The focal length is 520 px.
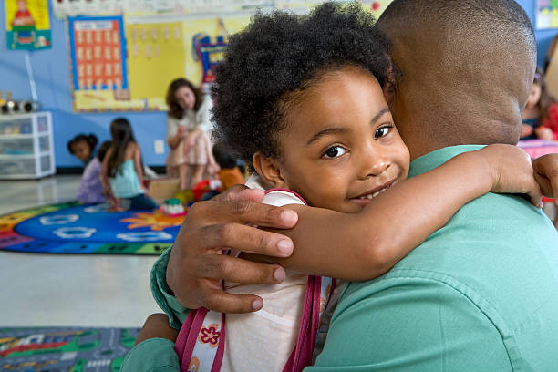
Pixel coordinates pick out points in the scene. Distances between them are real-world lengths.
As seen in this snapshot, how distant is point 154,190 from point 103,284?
2.51 metres

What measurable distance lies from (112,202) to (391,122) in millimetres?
4528

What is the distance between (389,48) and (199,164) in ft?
14.4

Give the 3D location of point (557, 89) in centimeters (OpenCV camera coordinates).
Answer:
(285, -99, 537)

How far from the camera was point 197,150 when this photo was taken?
5195mm

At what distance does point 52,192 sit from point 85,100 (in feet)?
5.79

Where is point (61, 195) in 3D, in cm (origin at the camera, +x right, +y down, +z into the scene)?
(-240, 11, 578)

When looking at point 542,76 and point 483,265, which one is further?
point 542,76

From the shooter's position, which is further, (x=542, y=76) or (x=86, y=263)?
(x=542, y=76)

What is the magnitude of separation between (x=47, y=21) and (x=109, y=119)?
1.59m

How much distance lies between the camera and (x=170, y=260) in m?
0.91

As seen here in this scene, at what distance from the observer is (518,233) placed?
61 centimetres

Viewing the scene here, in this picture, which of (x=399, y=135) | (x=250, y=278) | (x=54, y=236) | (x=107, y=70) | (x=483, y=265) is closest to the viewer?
(x=483, y=265)

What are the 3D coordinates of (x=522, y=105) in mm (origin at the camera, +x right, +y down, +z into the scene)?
(408, -135, 875)

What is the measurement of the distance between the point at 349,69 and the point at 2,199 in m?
5.63

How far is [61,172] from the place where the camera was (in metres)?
7.38

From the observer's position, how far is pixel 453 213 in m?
0.64

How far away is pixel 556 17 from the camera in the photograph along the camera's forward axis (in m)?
6.11

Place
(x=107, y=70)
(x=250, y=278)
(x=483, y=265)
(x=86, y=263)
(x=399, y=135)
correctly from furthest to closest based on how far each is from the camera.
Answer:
(x=107, y=70), (x=86, y=263), (x=399, y=135), (x=250, y=278), (x=483, y=265)

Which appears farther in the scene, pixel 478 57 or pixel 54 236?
pixel 54 236

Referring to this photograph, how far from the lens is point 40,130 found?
278 inches

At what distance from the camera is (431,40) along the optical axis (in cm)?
83

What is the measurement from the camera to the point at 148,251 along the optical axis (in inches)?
134
